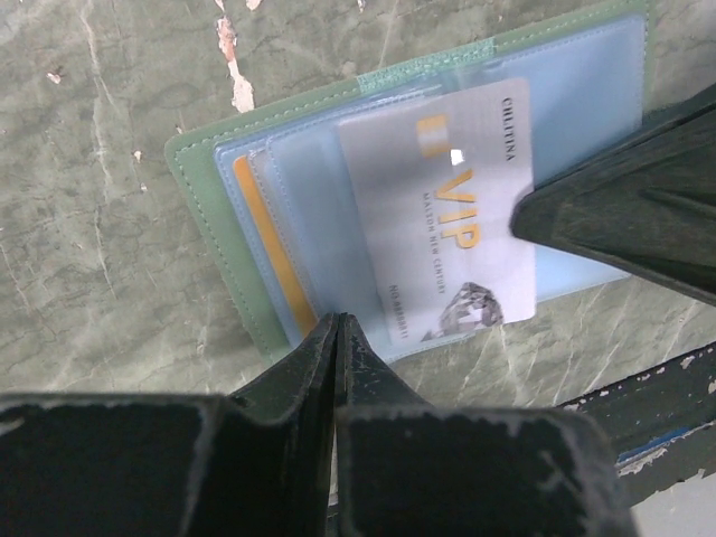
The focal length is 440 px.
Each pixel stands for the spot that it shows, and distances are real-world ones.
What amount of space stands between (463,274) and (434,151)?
0.165ft

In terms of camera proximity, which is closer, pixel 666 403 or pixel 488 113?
pixel 488 113

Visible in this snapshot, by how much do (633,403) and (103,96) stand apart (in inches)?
11.40

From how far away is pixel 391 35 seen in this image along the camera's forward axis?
131 millimetres

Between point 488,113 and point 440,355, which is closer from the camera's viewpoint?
point 488,113

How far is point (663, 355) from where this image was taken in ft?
0.79

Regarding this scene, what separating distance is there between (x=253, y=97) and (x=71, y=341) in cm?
9.4

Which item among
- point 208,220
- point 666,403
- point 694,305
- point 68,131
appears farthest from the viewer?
point 666,403

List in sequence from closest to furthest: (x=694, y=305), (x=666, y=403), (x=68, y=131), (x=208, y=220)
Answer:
(x=68, y=131)
(x=208, y=220)
(x=694, y=305)
(x=666, y=403)

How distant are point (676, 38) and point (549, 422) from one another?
0.644 ft

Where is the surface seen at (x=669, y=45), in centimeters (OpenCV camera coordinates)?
(11.8, -8.6, 16.4)

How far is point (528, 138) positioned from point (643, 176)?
42 mm

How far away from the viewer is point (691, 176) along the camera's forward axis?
111mm

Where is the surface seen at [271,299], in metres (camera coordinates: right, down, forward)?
(-0.030, 0.010, 0.152)

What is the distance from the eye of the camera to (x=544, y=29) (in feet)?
0.47

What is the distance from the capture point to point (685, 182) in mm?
113

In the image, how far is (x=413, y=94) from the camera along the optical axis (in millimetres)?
135

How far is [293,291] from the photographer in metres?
0.15

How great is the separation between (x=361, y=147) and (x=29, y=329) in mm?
114

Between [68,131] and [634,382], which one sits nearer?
[68,131]

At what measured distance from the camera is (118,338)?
0.14 m

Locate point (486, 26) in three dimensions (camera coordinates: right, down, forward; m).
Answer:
(0.041, -0.079, 0.139)

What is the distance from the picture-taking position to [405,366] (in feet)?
0.60
